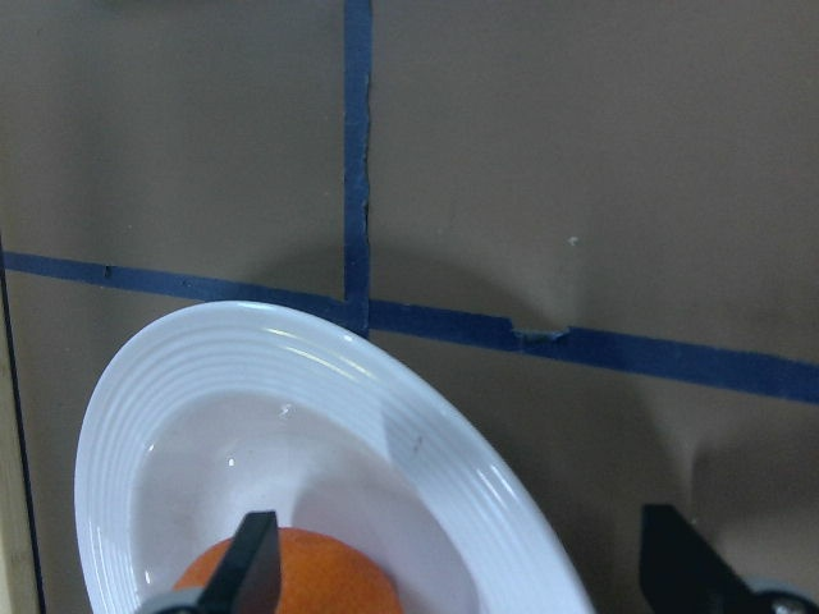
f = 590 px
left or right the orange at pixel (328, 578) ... Left
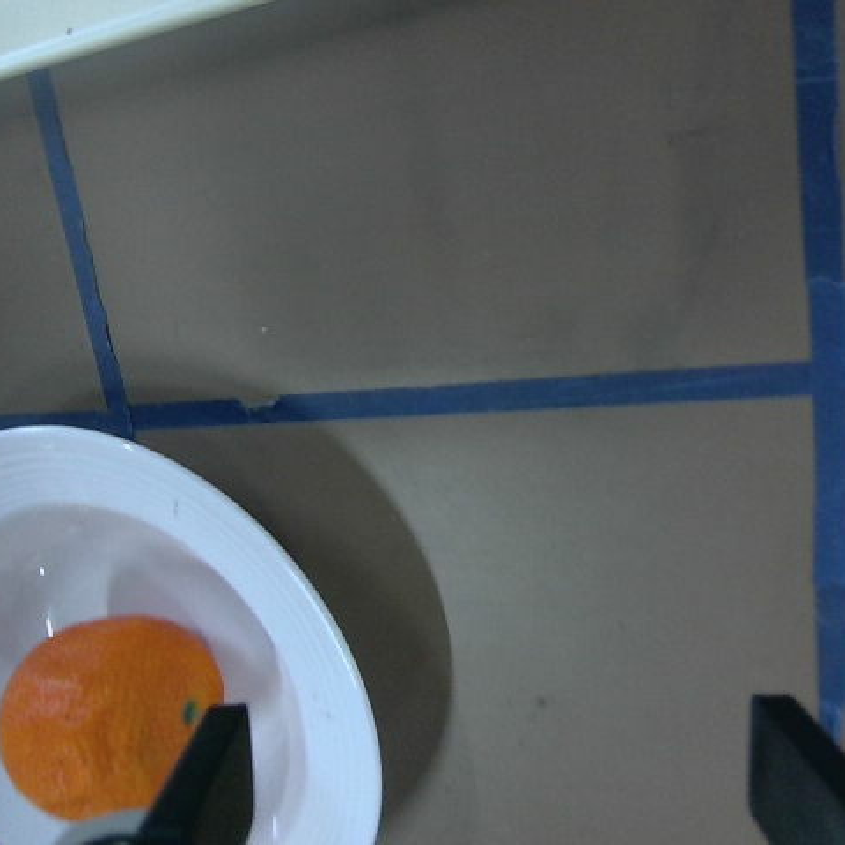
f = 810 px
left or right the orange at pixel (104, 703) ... Left
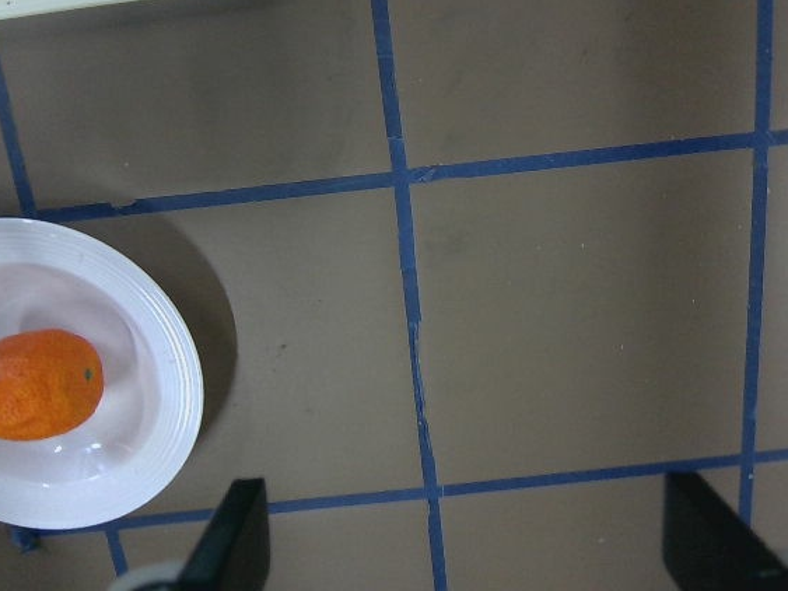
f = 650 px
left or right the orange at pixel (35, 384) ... Left
